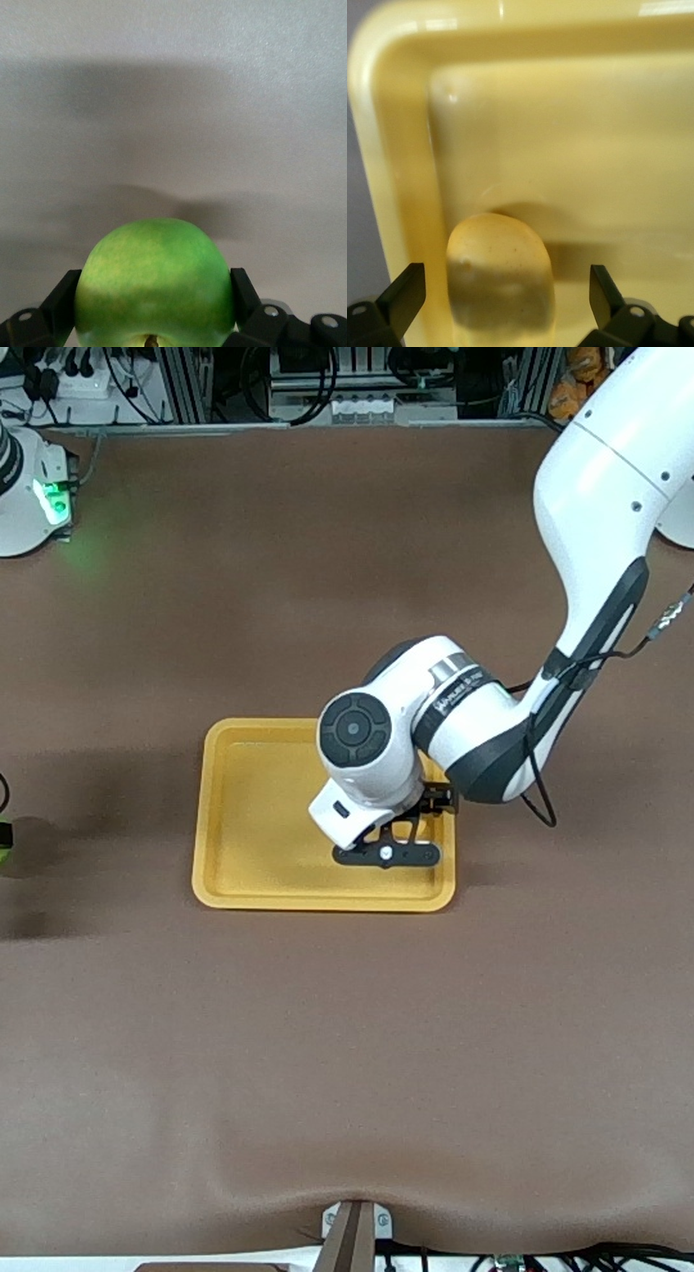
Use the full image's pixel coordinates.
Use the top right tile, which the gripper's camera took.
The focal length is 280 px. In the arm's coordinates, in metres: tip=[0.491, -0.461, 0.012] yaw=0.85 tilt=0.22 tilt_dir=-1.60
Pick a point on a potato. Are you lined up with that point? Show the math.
Potato: at (501, 279)
Where the gripper would land: (508, 282)
Gap right in the image ≈ 0.002 m
Gap up in the image ≈ 0.013 m
Image right, in the arm's axes = (cos(yaw), sin(yaw)) = (cos(0.85), sin(0.85)) = (0.660, 0.751)
Image up, in the arm's axes = (-sin(yaw), cos(yaw)) = (-0.751, 0.660)
Move = gap right × image right + gap up × image up = 0.002 × (0.660, 0.751) + 0.013 × (-0.751, 0.660) = (-0.008, 0.010) m
Target = tip + move = (0.491, -0.461) + (-0.008, 0.010) = (0.483, -0.451) m
Distance to move = √((-0.008)² + 0.010²) = 0.013 m
Lined up (within 0.02 m)? 0.013 < 0.02, so yes
